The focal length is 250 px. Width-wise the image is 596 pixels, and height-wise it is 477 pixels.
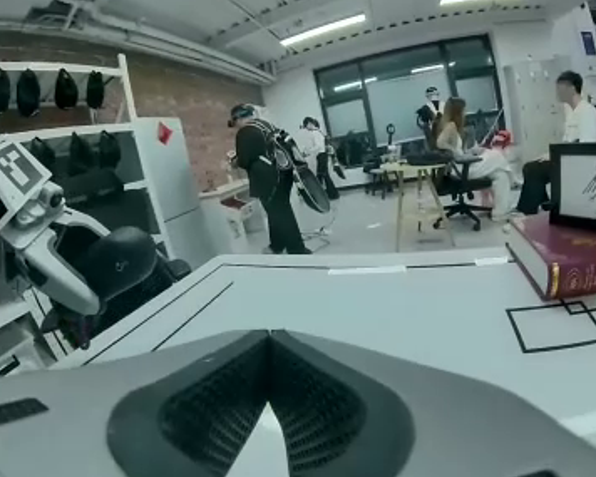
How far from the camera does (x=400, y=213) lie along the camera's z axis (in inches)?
84.23

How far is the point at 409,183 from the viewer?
4.29 metres

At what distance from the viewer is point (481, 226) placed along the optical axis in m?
2.24

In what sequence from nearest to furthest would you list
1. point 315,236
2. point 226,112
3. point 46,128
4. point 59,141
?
point 59,141, point 46,128, point 315,236, point 226,112

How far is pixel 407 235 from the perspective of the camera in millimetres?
2470

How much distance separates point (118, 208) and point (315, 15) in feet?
12.37

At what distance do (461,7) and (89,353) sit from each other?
560.2 centimetres

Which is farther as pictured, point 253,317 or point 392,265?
point 392,265

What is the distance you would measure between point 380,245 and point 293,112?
3510 millimetres

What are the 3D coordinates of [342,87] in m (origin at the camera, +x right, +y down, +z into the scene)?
(0.911, -2.900, 4.378)

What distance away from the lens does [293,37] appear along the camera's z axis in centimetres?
286.2

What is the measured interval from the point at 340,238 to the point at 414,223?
0.84 meters

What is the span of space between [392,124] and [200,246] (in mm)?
3915

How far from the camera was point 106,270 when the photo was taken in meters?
0.20

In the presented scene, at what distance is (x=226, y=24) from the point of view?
2.63 metres

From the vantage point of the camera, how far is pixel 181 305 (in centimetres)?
39.7

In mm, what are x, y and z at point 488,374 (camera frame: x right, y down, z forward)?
(166, 122, 186)

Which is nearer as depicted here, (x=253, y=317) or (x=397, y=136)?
(x=253, y=317)

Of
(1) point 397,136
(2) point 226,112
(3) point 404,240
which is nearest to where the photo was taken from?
(3) point 404,240

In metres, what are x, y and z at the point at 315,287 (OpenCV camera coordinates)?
(0.027, 0.075, 0.393)

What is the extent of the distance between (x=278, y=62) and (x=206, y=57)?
214.0 cm

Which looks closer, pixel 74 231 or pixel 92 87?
pixel 74 231

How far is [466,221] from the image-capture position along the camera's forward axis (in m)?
2.43
